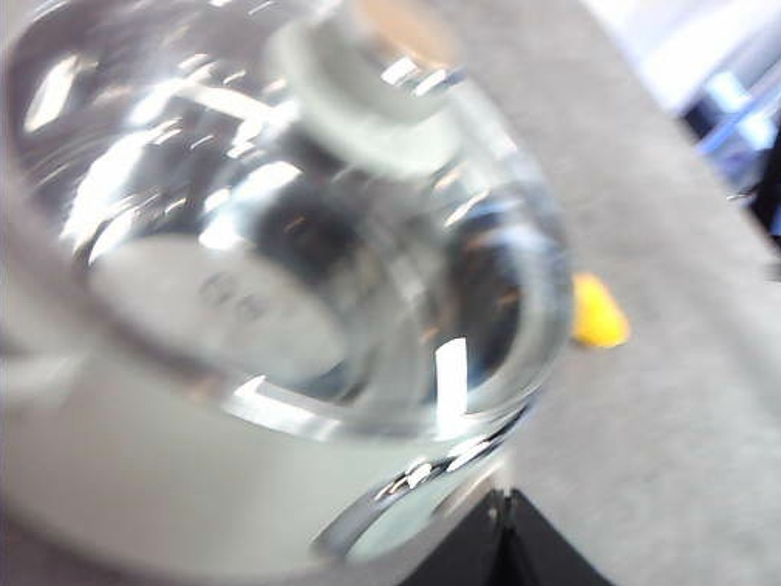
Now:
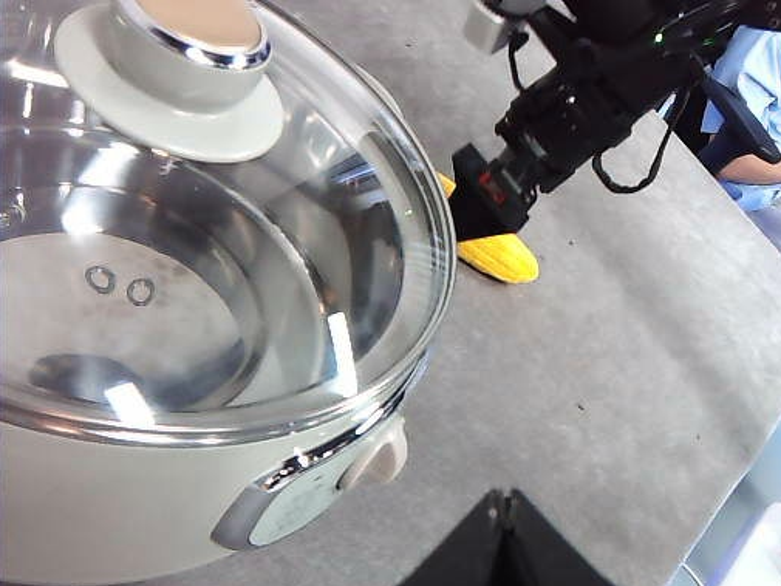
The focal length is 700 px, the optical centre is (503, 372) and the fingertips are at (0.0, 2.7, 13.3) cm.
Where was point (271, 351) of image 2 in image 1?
[374, 375]
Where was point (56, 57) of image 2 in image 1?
[273, 55]
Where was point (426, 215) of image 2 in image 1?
[551, 260]
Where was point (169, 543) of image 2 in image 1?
[265, 541]
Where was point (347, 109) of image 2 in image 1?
[499, 153]
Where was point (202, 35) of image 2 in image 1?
[417, 47]
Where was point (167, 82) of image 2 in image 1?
[369, 91]
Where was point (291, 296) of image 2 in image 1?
[397, 326]
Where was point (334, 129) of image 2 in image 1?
[485, 169]
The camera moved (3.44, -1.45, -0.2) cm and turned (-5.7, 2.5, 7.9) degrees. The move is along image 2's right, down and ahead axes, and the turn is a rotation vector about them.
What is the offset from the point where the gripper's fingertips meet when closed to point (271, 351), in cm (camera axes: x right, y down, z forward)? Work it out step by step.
Same point in image 1: (374, 375)
Lens distortion: small
Corrected for the turn = (374, 375) rotated by (5.7, -2.5, -7.9) degrees = (339, 325)
Parallax in x = 339 - 271 = 68 px
Pixels from centre = 339 - 503 = -164 px
Depth = (focal length * move right - pixels from centre * move ahead) / parallax = (700 * 3.44 - (-164) * (-0.2)) / 68 = (2408 - 32.8) / 68 = 2375.2 / 68 = 34.9 cm
Right of the camera = (x - centre x) * depth / focal length = (271 - 503) * 34.9 / 700 = -11.6 cm
Down from the camera = (y - centre y) * depth / focal length = (351 - 372) * 34.9 / 700 = -1.0 cm
Offset = (right, down, depth) - fingertips = (-11.6, -1.0, 34.9) - (0.0, 2.7, 13.3) = (-11.6, -3.7, 21.6) cm
Would the fingertips close on that exact spot? no
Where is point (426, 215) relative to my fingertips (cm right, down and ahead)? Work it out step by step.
Same point in image 1: (551, 260)
Lens distortion: small
Corrected for the turn = (551, 260) rotated by (5.7, -2.5, -7.9) degrees = (500, 184)
Parallax in x = 500 - 426 = 74 px
Pixels from centre = 500 - 503 = -3 px
Depth = (focal length * move right - pixels from centre * move ahead) / parallax = (700 * 3.44 - (-3) * (-0.2)) / 74 = (2408 - 0.6) / 74 = 2407.4 / 74 = 32.5 cm
Right of the camera = (x - centre x) * depth / focal length = (426 - 503) * 32.5 / 700 = -3.6 cm
Down from the camera = (y - centre y) * depth / focal length = (215 - 372) * 32.5 / 700 = -7.3 cm
Offset = (right, down, depth) - fingertips = (-3.6, -7.3, 32.5) - (0.0, 2.7, 13.3) = (-3.6, -10.0, 19.2) cm
Would the fingertips close on that exact spot? no
